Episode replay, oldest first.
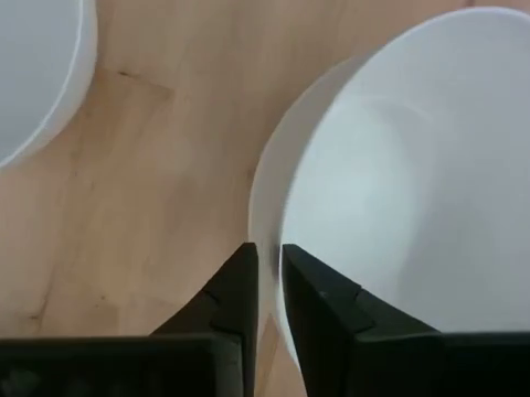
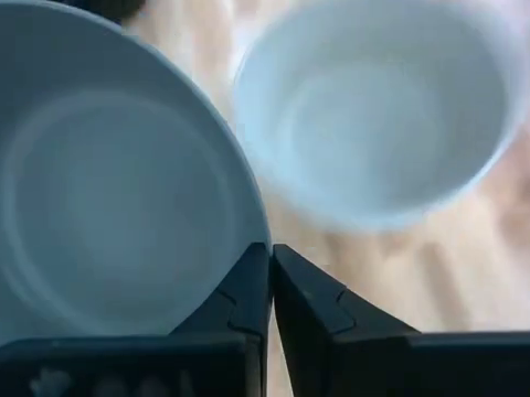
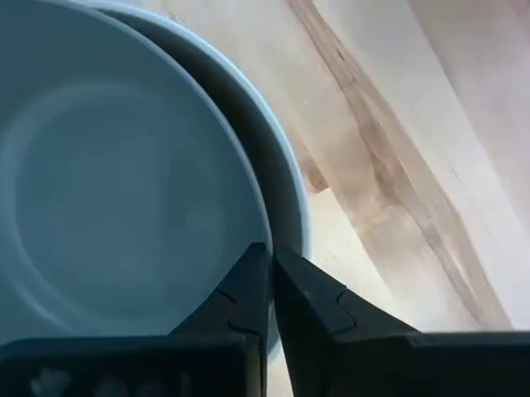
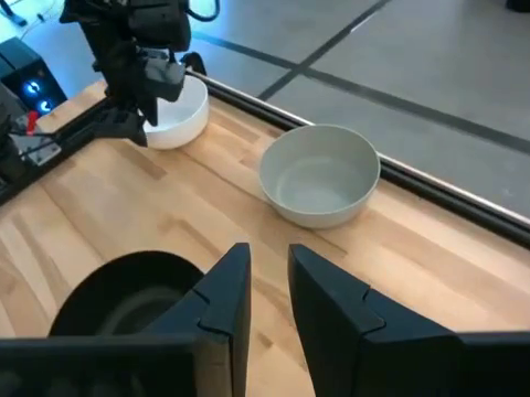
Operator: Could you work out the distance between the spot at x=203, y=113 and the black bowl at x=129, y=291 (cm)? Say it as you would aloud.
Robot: Thirty-five centimetres.
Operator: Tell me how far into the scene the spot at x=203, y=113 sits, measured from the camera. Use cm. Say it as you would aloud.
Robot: Sixty-two centimetres.
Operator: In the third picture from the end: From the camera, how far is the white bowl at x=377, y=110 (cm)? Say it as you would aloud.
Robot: Twenty-nine centimetres.
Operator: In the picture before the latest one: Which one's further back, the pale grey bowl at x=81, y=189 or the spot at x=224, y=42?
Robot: The spot at x=224, y=42.
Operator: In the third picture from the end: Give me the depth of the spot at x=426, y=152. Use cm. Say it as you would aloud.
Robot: Twenty-seven centimetres.
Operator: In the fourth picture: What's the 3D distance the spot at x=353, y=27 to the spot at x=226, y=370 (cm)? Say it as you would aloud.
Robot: Two hundred sixty-seven centimetres.
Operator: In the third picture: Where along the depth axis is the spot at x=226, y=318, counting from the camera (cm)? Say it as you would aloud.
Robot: Six centimetres.
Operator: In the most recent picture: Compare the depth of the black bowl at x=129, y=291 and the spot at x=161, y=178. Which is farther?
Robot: The spot at x=161, y=178.
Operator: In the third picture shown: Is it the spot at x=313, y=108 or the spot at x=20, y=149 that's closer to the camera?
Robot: The spot at x=20, y=149.
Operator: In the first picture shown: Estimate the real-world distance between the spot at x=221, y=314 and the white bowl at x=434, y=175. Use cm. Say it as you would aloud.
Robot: Seventeen centimetres.
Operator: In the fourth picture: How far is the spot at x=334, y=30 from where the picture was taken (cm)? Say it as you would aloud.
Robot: Two hundred forty-one centimetres.
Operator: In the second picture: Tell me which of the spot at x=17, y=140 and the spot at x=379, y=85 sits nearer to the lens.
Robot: The spot at x=17, y=140.
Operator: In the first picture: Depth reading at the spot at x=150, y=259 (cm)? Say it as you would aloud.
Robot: Twenty-one centimetres.
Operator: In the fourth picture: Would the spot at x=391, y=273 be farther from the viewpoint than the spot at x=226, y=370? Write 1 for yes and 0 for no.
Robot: 1
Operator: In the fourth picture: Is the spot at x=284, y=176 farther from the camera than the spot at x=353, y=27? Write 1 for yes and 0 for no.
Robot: 0
